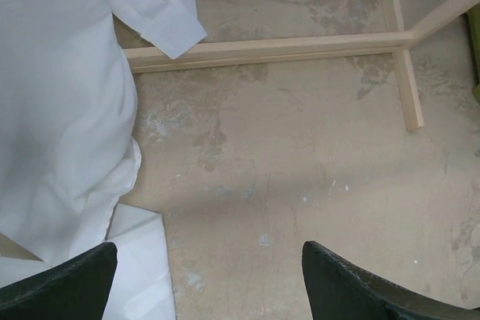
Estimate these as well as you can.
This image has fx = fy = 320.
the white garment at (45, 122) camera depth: 35.1 cm.
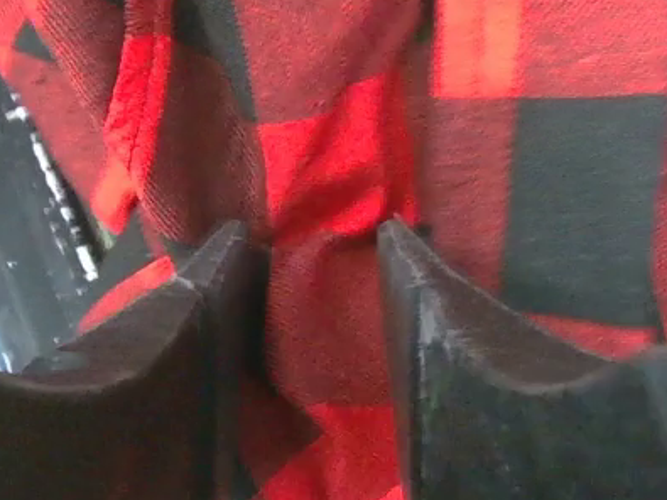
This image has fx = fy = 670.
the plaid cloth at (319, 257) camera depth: 13.5 cm.
